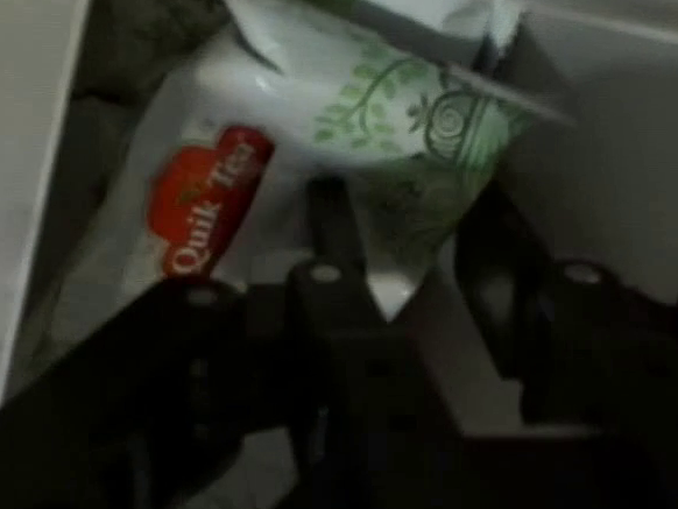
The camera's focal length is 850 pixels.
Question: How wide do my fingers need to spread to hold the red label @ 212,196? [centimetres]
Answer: Side to side, the width of the red label @ 212,196 is about 1.8cm.

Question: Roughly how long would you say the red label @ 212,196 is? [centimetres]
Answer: The longest side of the red label @ 212,196 is approximately 2.9cm.

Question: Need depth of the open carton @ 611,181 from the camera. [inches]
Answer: From the viewpoint of this photo, the open carton @ 611,181 is 6.2in away.

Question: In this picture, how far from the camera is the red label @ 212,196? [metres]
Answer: Along the camera's viewing axis, the red label @ 212,196 is 0.152m out.

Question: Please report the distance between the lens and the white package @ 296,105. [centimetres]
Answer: From where the picture was taken, the white package @ 296,105 is about 15.5cm away.

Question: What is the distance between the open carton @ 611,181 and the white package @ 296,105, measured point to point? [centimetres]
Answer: As the crow flies, the open carton @ 611,181 to the white package @ 296,105 is 6.0cm.

